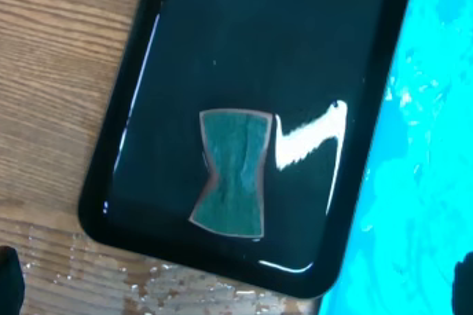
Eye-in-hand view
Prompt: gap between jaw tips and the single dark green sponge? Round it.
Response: 9 in

